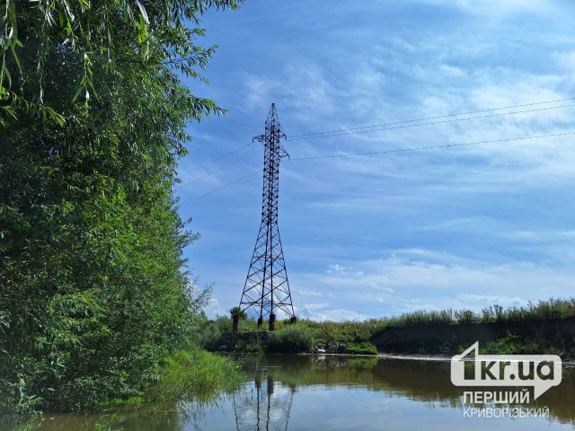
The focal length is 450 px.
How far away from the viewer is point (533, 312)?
2775 cm

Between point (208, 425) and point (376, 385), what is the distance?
8436 mm

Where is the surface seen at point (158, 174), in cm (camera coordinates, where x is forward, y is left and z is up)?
(934, 267, 85)

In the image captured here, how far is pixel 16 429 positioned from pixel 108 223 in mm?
3920

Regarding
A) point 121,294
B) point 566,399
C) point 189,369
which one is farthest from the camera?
point 189,369

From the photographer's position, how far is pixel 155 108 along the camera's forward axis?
7895 millimetres

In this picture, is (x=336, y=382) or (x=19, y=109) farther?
(x=336, y=382)

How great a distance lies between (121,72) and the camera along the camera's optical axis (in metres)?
6.85

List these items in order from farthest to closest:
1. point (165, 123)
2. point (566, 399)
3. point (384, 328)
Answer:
point (384, 328), point (566, 399), point (165, 123)

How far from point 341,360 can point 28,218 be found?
26719mm

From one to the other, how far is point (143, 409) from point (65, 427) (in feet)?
8.44

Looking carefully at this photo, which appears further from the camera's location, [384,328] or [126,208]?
[384,328]

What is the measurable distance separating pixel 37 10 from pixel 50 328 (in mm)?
4201

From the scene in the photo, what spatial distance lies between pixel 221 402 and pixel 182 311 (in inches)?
139

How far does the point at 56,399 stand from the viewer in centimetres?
988

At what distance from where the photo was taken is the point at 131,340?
11211mm

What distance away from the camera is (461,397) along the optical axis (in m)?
13.6

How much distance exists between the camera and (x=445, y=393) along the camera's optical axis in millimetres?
14359

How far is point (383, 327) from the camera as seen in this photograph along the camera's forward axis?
36531 millimetres

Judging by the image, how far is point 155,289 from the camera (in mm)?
12438

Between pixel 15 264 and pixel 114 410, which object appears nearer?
pixel 15 264

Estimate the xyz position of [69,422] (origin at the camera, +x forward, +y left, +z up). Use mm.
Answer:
(9727, 4702, -4469)

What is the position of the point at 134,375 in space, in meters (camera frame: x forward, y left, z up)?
(11.59, 3.94, -4.13)
